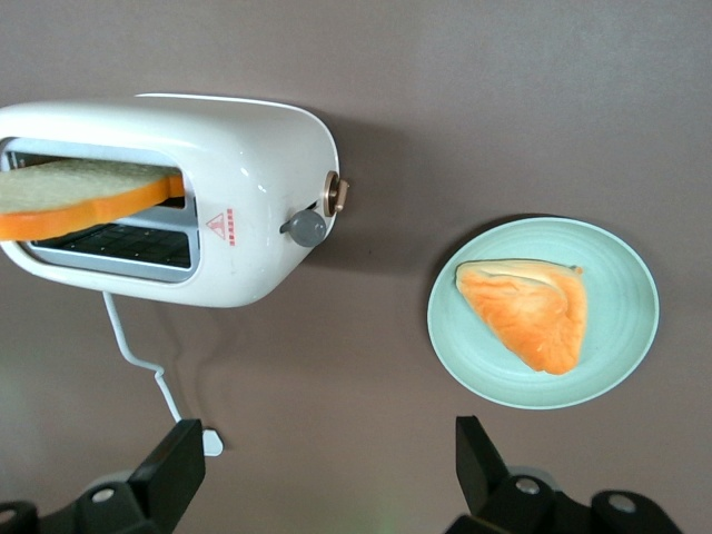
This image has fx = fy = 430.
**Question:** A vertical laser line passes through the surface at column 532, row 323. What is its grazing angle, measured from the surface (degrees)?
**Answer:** 89°

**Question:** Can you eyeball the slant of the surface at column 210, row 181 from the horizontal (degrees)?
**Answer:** 3°

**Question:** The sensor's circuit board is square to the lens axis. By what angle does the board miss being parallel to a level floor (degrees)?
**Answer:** 25°

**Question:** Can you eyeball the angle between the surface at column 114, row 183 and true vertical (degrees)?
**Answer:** 3°

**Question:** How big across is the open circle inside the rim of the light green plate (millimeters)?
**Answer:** 191 millimeters

